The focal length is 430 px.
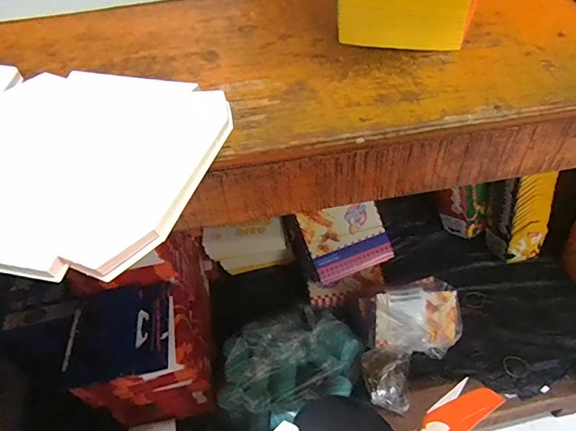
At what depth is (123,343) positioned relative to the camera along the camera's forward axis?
0.810 meters

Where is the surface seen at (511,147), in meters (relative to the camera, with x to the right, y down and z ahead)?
(0.171, -0.052, 0.323)

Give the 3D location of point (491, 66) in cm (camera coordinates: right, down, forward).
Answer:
(16.6, -12.1, 34.7)

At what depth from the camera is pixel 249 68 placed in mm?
373

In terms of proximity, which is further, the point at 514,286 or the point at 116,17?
the point at 514,286

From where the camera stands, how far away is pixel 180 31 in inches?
17.14

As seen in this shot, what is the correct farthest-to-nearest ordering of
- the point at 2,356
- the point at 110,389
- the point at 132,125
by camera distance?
the point at 2,356, the point at 110,389, the point at 132,125

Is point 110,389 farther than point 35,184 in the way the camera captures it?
Yes

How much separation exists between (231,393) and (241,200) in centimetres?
60.1

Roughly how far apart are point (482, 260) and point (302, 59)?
884mm

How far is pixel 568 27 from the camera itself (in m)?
0.390

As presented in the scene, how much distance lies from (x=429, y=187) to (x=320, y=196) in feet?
0.294

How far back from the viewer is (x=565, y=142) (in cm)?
33.0

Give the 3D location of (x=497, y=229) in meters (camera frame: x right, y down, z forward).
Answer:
(0.520, 0.035, 1.040)

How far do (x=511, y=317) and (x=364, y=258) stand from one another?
0.365 meters

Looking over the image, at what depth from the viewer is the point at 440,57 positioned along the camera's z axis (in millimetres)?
367

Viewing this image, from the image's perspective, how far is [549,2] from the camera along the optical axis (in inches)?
17.63

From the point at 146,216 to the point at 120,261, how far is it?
3.1 centimetres

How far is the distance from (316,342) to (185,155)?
0.670 meters

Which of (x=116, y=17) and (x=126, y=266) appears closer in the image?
(x=126, y=266)

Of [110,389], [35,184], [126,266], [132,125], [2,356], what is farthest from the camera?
[2,356]

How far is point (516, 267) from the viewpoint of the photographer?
1030 mm

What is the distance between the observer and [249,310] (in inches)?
43.07
